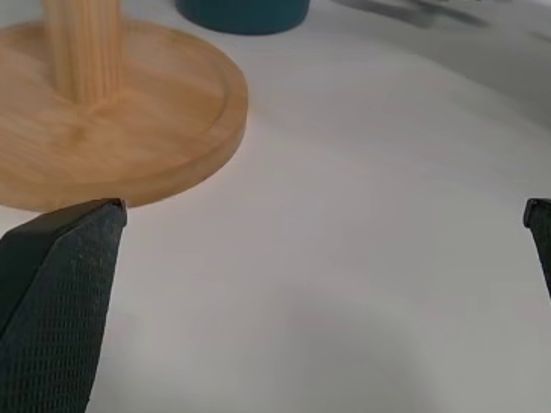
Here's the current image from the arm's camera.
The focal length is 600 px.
For the spot at pixel (141, 38) versus the spot at pixel (141, 149), the deeper object is the spot at pixel (141, 38).
Judging by eye, the spot at pixel (159, 188) is 21.2 cm from the camera.
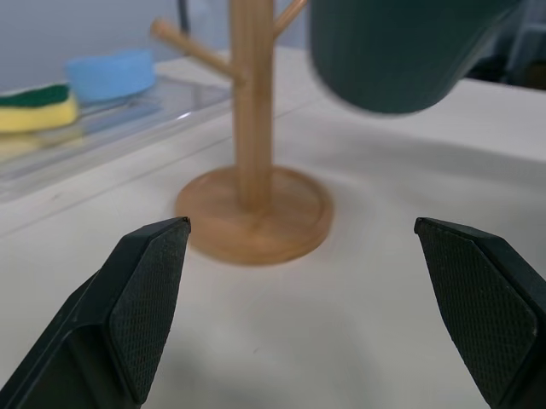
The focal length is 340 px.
For the spot at pixel (201, 118) versus the spot at pixel (267, 265), the deeper object is the spot at pixel (201, 118).
Judging by eye, the spot at pixel (254, 80) is 21.2 cm from the camera.
